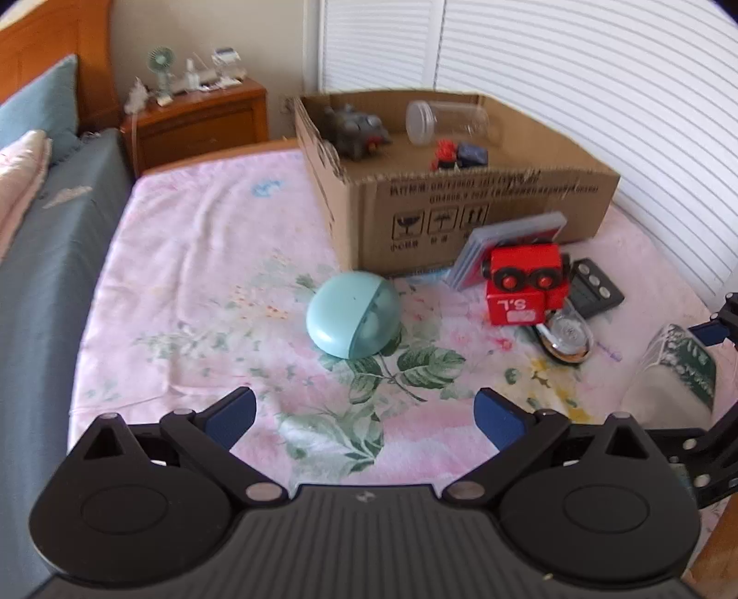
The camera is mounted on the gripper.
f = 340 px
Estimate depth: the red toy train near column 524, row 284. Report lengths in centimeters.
17.8 centimeters

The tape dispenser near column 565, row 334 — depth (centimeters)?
19.4 centimeters

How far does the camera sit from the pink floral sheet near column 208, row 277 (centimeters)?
22.9 centimeters

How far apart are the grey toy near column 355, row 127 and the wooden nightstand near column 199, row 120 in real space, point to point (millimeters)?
836 millimeters

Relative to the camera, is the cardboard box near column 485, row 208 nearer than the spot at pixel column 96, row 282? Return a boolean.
true

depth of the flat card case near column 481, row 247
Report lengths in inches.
7.4 inches

